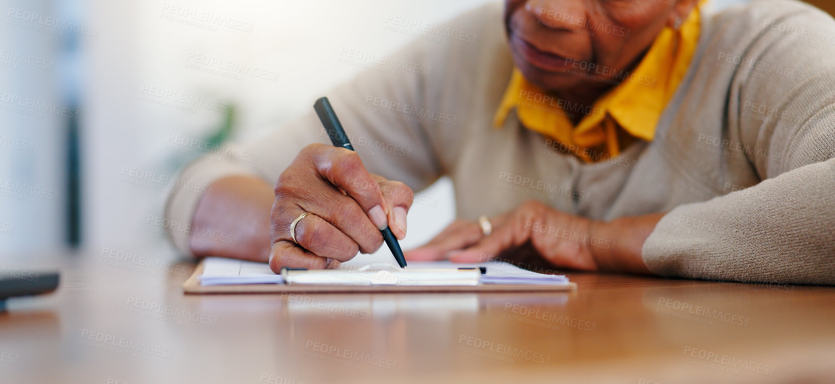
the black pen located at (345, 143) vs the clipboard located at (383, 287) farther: the black pen
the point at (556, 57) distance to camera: 62.1 cm
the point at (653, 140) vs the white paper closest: the white paper
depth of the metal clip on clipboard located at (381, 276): 37.3 cm
